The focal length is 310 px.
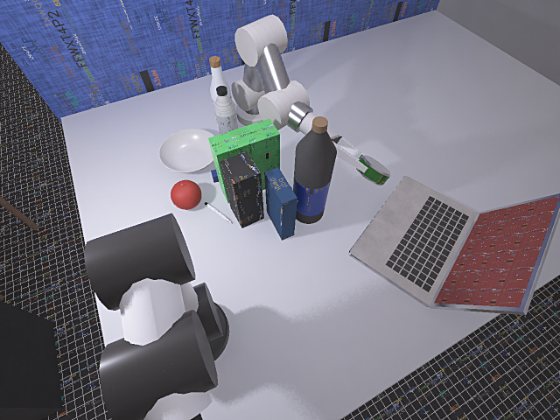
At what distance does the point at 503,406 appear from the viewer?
1226mm

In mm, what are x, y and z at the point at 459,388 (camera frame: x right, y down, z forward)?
(732, 725, 1261)

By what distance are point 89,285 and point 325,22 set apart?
1596 millimetres

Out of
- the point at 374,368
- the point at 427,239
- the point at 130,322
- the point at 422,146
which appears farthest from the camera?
the point at 422,146

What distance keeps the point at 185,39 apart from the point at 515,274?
3.770 feet

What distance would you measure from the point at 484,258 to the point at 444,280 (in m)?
0.10

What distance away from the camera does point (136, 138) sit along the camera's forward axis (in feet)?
3.30

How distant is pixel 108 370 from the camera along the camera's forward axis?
1.202ft

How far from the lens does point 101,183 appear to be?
2.967ft

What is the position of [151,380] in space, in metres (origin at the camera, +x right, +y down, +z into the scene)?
(-0.151, 0.201, 0.365)

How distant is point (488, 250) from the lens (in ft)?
2.28

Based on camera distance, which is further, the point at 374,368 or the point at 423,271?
the point at 423,271

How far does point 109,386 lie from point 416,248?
0.69m

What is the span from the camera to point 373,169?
28.75 inches

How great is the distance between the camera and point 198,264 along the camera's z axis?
766mm

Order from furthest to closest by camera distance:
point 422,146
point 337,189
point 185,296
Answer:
point 422,146, point 337,189, point 185,296

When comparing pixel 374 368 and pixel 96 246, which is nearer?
pixel 96 246

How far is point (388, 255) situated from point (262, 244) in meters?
0.32

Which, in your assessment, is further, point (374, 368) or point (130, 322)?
point (374, 368)

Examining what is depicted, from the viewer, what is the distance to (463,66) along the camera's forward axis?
1.23 metres

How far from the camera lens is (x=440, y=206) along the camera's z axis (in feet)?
2.79

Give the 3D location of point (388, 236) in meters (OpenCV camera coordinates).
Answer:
(0.280, 0.069, 0.797)

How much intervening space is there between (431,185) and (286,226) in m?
0.47
